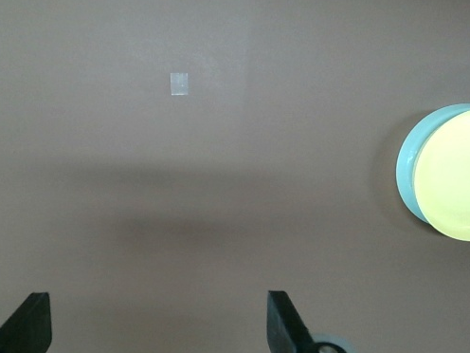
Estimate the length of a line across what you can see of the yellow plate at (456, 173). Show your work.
True size ~ 15.7 cm
Edges: (447, 121), (447, 235)
Size in pixels = 235 - 121 = 114 px
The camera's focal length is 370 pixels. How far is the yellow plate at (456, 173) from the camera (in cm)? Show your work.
Distance = focal length * true size / size in pixels = 370 * 15.7 / 114 = 51.0 cm
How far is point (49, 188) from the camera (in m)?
0.53
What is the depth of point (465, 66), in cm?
50.6
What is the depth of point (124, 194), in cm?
52.8
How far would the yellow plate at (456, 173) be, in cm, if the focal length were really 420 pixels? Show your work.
Distance = focal length * true size / size in pixels = 420 * 15.7 / 114 = 57.8 cm
